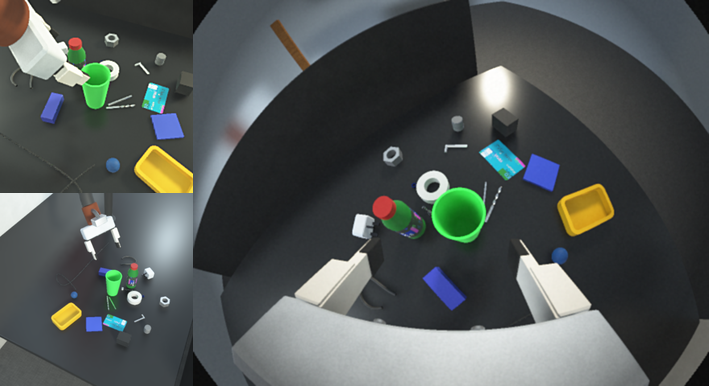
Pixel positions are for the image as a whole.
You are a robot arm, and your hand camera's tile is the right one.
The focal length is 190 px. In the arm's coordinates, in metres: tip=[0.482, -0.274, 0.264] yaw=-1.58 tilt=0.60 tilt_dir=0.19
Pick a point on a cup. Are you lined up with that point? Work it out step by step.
Cup: pixel (459, 215)
Where the gripper would land if lowered straight down: (466, 260)
Error right in the image: about -0.009 m
Error up in the image: about 0.076 m
Image right, in the arm's axes = (cos(yaw), sin(yaw)) = (cos(-1.58), sin(-1.58)) = (-0.009, -1.000)
Image up, in the arm's axes = (-sin(yaw), cos(yaw)) = (1.000, -0.009)
Move = error right * image right + error up * image up = -0.009 * (-0.009, -1.000) + 0.076 * (1.000, -0.009) = (0.076, 0.008) m
New position = tip + move = (0.482, -0.274) + (0.076, 0.008) = (0.558, -0.266) m
Length of the move = sqrt(0.076^2 + 0.008^2) = 0.076 m
Lined up (within 0.02 m)? 0.076 >= 0.02, so no
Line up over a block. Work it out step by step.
Block: pixel (444, 288)
Where the gripper would land if lowered straight down: (466, 260)
Error right in the image: about -0.033 m
Error up in the image: about -0.047 m
Image right, in the arm's axes = (cos(yaw), sin(yaw)) = (cos(-1.58), sin(-1.58)) = (-0.009, -1.000)
Image up, in the arm's axes = (-sin(yaw), cos(yaw)) = (1.000, -0.009)
Move = error right * image right + error up * image up = -0.033 * (-0.009, -1.000) + (-0.047) * (1.000, -0.009) = (-0.047, 0.033) m
New position = tip + move = (0.482, -0.274) + (-0.047, 0.033) = (0.435, -0.241) m
Length of the move = sqrt((-0.047)^2 + 0.033^2) = 0.057 m
Lined up to begin with (within 0.02 m)? 0.057 >= 0.02, so no
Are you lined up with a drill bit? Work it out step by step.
Drill bit: pixel (492, 206)
Where the gripper would land if lowered straight down: (466, 260)
Error right in the image: about 0.049 m
Error up in the image: about 0.094 m
Image right, in the arm's axes = (cos(yaw), sin(yaw)) = (cos(-1.58), sin(-1.58)) = (-0.009, -1.000)
Image up, in the arm's axes = (-sin(yaw), cos(yaw)) = (1.000, -0.009)
Move = error right * image right + error up * image up = 0.049 * (-0.009, -1.000) + 0.094 * (1.000, -0.009) = (0.094, -0.050) m
New position = tip + move = (0.482, -0.274) + (0.094, -0.050) = (0.576, -0.324) m
Length of the move = sqrt(0.094^2 + (-0.050)^2) = 0.106 m
Lined up (within 0.02 m)? 0.106 >= 0.02, so no
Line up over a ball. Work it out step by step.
Ball: pixel (559, 255)
Where the gripper would land if lowered straight down: (466, 260)
Error right in the image: about 0.156 m
Error up in the image: about -0.006 m (measured in the arm's xy plane; from this camera angle, the point appears above the landing spot)
Image right, in the arm's axes = (cos(yaw), sin(yaw)) = (cos(-1.58), sin(-1.58)) = (-0.009, -1.000)
Image up, in the arm's axes = (-sin(yaw), cos(yaw)) = (1.000, -0.009)
Move = error right * image right + error up * image up = 0.156 * (-0.009, -1.000) + (-0.006) * (1.000, -0.009) = (-0.007, -0.156) m
New position = tip + move = (0.482, -0.274) + (-0.007, -0.156) = (0.475, -0.430) m
Length of the move = sqrt((-0.007)^2 + (-0.156)^2) = 0.156 m
Lined up to begin with (within 0.02 m)? 0.156 >= 0.02, so no
